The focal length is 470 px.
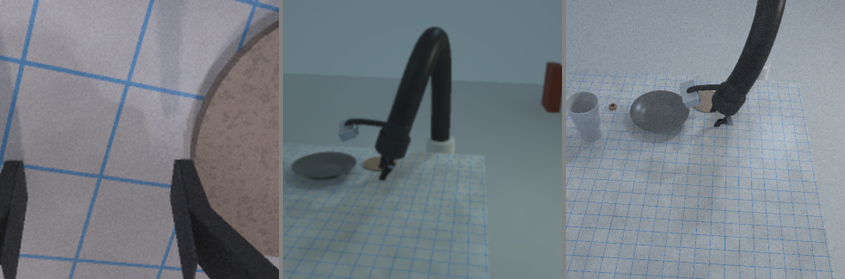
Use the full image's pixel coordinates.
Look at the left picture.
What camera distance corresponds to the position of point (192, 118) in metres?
0.146

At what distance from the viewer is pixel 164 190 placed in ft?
0.505

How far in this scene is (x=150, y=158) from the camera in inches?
5.80

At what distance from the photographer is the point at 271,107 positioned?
147 mm

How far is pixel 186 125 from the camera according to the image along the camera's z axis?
0.479ft

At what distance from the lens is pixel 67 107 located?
5.20 inches

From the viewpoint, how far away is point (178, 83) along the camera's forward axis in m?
0.139

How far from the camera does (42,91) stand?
0.128 metres
